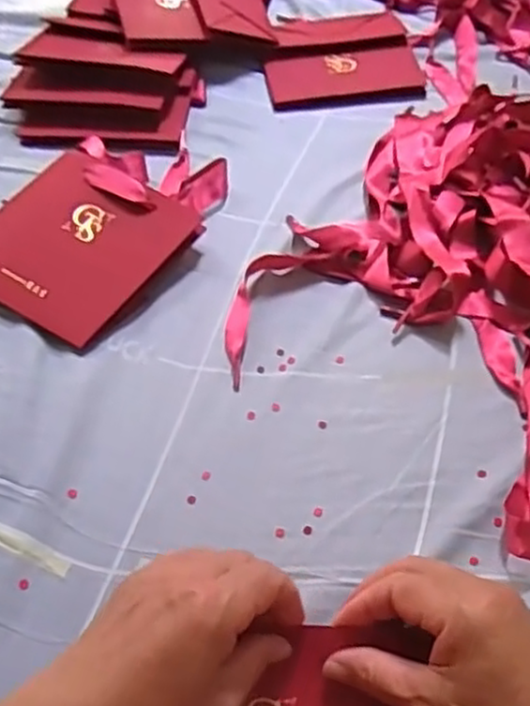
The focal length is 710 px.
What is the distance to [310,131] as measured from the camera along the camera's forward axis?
68.8cm

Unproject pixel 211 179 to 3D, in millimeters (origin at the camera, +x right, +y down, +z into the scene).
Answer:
(-42, -129, 606)

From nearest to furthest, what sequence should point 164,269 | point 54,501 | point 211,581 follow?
point 211,581, point 54,501, point 164,269

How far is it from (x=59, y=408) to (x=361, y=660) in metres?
0.26

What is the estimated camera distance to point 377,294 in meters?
0.53

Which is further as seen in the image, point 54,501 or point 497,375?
point 497,375

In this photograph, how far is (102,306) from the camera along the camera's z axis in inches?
20.05

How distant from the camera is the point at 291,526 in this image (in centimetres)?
39.7

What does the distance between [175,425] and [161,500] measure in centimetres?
5.7

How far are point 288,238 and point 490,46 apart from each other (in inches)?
13.99

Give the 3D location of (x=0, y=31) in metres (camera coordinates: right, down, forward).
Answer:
(-0.280, -0.325, 0.846)

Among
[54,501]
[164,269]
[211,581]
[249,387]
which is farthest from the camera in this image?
[164,269]

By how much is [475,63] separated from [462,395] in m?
0.41

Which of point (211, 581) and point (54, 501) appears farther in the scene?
point (54, 501)

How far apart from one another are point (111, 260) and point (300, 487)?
0.755 ft

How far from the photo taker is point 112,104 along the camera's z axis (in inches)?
26.98

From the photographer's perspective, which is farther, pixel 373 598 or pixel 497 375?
pixel 497 375

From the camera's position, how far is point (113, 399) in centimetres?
46.9

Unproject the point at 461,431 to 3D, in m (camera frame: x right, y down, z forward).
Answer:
(0.124, 0.053, 0.446)

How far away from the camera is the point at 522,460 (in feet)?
1.39

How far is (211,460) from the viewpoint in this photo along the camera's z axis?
43.3cm

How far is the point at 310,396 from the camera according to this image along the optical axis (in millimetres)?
467

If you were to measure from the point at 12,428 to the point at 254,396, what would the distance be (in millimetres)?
156
